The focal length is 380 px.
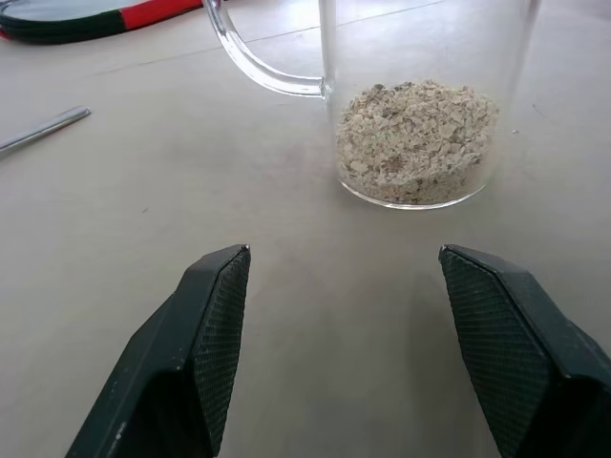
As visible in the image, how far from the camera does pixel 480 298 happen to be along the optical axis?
79mm

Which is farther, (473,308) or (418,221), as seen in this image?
(418,221)

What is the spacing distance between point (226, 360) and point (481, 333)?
2.07 inches

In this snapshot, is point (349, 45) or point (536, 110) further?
point (536, 110)

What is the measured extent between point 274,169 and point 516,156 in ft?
0.34

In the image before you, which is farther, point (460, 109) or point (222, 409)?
point (460, 109)

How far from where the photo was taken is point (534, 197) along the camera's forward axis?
14.4 centimetres

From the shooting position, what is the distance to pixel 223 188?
0.521ft

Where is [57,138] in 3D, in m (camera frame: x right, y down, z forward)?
(-0.140, -0.048, 0.202)

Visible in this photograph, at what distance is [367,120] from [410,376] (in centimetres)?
8.5

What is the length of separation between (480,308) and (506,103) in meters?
0.09

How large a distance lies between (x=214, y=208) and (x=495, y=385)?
115mm

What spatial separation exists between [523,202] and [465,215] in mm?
23

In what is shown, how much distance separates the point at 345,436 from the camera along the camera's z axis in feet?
0.28

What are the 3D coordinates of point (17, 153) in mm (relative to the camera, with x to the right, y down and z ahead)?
(-157, -39, 195)

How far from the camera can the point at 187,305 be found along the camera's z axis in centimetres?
6.7

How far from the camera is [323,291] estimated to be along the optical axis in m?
0.12

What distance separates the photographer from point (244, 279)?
9.7 centimetres

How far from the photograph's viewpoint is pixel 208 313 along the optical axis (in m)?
0.07

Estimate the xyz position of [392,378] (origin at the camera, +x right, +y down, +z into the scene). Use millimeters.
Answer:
(20, 38, 93)

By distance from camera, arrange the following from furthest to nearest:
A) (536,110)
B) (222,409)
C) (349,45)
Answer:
1. (536,110)
2. (349,45)
3. (222,409)

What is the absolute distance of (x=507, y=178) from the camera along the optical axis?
151 millimetres

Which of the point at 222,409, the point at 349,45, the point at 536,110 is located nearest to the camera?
the point at 222,409
